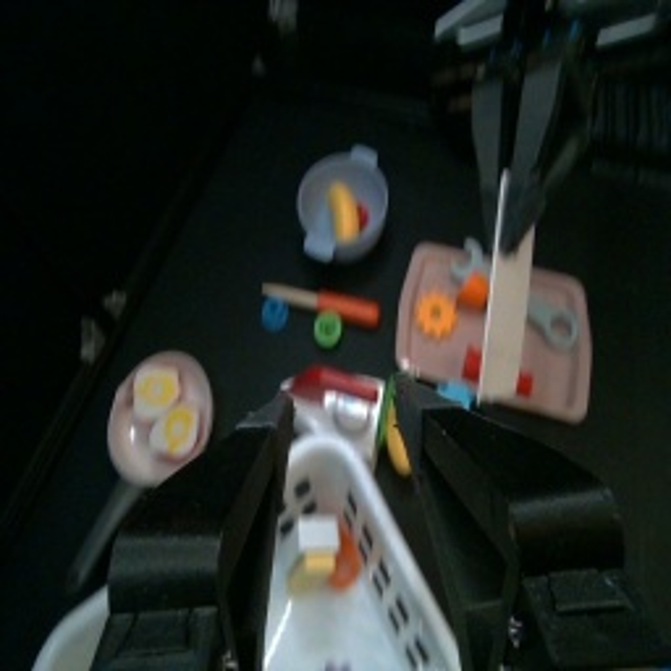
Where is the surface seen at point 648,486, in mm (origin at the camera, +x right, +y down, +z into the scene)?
(337, 120, 440)

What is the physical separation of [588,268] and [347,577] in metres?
0.45

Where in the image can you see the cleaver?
(507,326)

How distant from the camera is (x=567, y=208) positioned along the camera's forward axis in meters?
0.62

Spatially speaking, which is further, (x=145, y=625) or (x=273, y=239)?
(x=273, y=239)

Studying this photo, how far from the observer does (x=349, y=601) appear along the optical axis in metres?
0.41

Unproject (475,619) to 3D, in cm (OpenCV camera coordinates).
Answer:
(3.4, 5.1, 9.9)

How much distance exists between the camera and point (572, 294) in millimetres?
545

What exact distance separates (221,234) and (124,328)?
0.576ft

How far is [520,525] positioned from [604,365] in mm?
527

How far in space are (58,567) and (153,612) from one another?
19.09 inches

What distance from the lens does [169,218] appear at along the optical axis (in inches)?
25.05

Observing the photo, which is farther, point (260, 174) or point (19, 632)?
point (260, 174)

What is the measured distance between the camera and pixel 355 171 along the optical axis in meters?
0.63

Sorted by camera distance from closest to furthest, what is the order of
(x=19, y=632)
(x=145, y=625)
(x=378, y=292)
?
(x=145, y=625), (x=19, y=632), (x=378, y=292)

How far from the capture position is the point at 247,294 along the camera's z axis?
58.5 centimetres

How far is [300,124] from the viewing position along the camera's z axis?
2.447 ft

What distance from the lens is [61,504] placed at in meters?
0.47
